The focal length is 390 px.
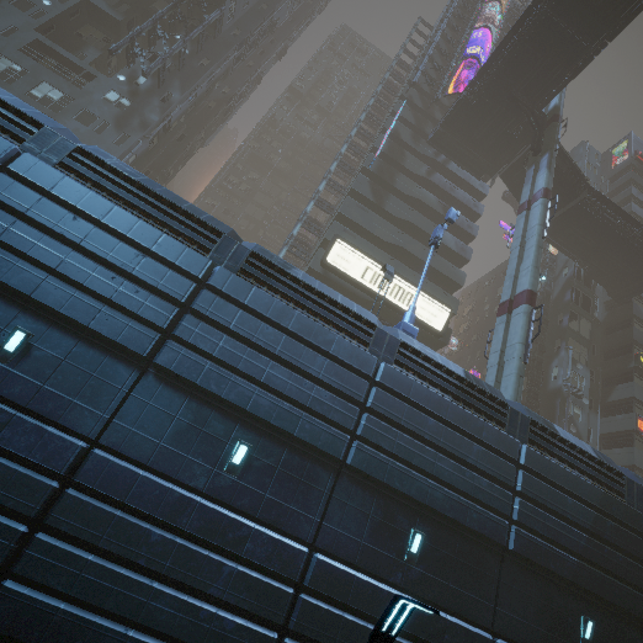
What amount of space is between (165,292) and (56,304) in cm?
261

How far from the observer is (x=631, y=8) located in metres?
26.3

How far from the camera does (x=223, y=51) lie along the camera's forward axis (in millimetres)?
36996

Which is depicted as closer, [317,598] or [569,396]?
[317,598]

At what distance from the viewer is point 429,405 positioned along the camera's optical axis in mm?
12831

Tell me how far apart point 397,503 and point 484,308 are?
141 feet

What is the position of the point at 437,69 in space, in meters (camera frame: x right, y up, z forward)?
(11.20, 24.20, 40.06)

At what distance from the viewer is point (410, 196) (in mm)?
35030

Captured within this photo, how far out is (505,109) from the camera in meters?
33.1

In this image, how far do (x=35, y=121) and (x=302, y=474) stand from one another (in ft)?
42.9

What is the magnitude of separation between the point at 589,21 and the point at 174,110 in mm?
30275

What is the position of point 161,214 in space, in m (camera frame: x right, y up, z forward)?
(-4.97, 3.27, 12.39)

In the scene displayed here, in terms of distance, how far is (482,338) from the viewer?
154ft

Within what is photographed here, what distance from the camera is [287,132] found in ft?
237

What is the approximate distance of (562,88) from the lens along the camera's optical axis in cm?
3138

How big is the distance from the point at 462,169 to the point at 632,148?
2875cm

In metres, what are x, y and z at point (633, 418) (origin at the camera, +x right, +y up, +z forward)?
(25.07, -7.88, 31.76)

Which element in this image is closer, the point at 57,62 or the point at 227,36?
the point at 57,62

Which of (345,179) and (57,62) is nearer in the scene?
(57,62)

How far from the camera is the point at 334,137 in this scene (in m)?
74.7

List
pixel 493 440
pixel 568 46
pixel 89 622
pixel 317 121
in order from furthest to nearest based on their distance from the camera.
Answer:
pixel 317 121
pixel 568 46
pixel 493 440
pixel 89 622

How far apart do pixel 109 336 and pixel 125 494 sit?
3.87 metres

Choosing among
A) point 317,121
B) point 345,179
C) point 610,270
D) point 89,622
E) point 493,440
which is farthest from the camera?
point 317,121
